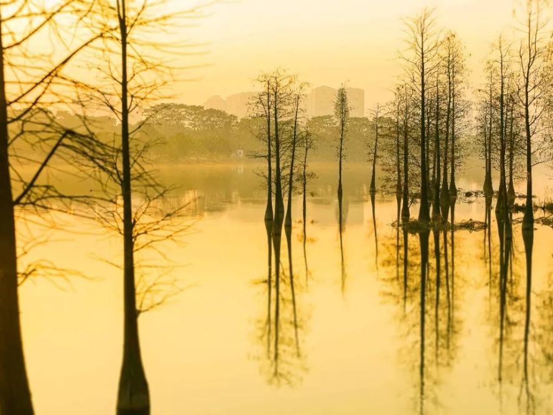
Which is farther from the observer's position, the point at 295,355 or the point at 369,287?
the point at 369,287

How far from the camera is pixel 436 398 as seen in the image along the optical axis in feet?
46.0

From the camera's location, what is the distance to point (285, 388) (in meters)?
15.0

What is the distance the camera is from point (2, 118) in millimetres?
7919

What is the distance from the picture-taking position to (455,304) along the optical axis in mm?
22440

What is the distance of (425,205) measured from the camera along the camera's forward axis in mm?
42360

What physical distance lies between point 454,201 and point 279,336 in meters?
47.9

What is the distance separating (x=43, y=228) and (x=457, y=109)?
41513mm

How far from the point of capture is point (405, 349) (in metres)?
17.7

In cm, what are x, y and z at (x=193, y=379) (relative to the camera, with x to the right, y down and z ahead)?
(-213, 439, 1584)

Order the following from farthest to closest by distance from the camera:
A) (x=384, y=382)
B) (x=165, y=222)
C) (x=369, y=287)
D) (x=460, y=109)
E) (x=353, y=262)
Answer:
1. (x=460, y=109)
2. (x=165, y=222)
3. (x=353, y=262)
4. (x=369, y=287)
5. (x=384, y=382)

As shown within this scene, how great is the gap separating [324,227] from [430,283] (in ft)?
72.7

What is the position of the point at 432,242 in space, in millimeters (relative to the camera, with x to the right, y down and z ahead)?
(9313, 2116, 37040)

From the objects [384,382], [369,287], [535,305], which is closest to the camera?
[384,382]

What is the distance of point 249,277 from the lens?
1118 inches

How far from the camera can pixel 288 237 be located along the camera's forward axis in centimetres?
4098

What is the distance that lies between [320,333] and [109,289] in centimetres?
1055

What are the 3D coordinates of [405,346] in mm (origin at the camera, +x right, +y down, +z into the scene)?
(3735, 4023, 17919)

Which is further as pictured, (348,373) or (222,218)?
(222,218)

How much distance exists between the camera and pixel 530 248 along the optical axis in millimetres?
33730

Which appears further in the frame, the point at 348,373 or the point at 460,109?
the point at 460,109

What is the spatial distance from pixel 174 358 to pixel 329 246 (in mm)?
21586

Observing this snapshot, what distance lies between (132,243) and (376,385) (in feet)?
22.5
